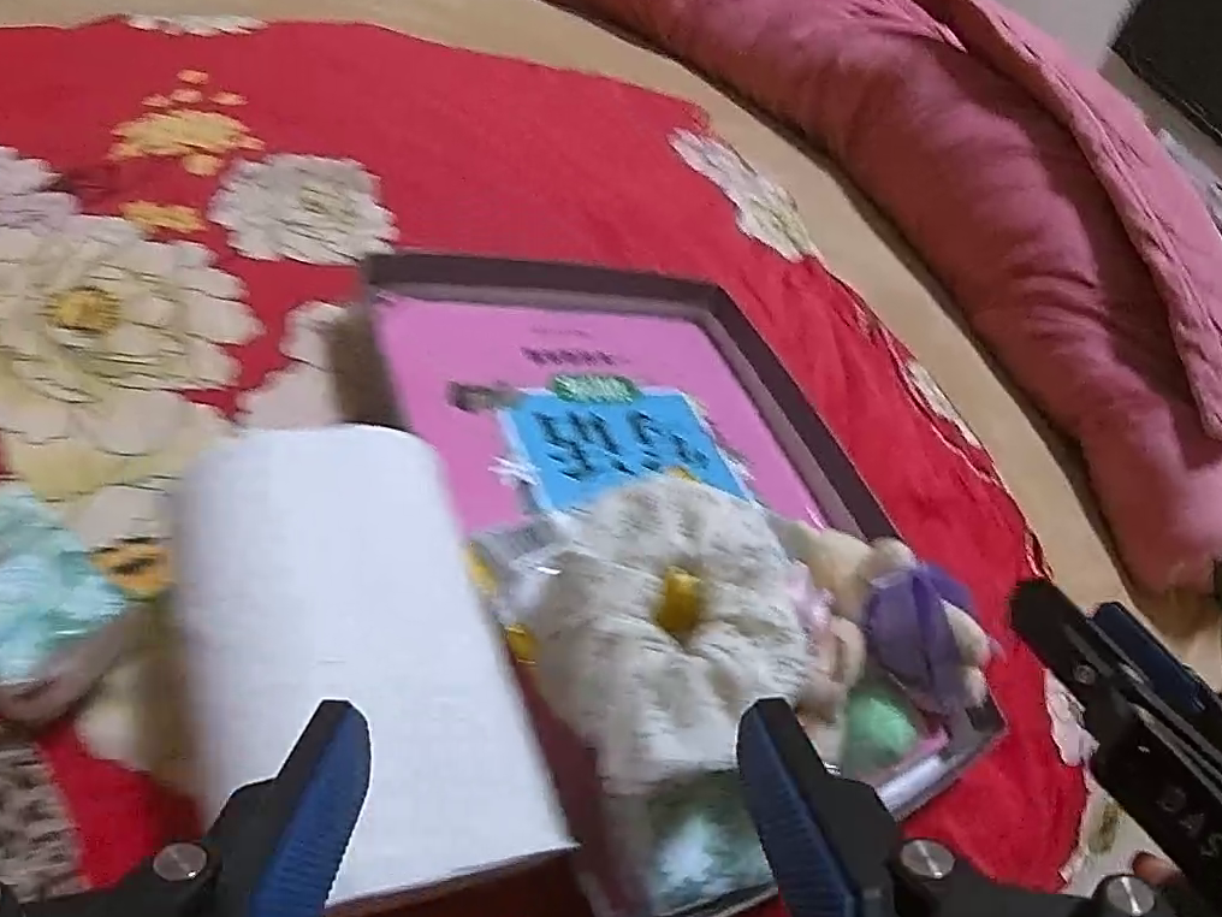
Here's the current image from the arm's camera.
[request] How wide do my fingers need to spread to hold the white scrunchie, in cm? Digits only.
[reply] 8.1
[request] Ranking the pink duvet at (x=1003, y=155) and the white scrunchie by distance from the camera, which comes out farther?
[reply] pink duvet
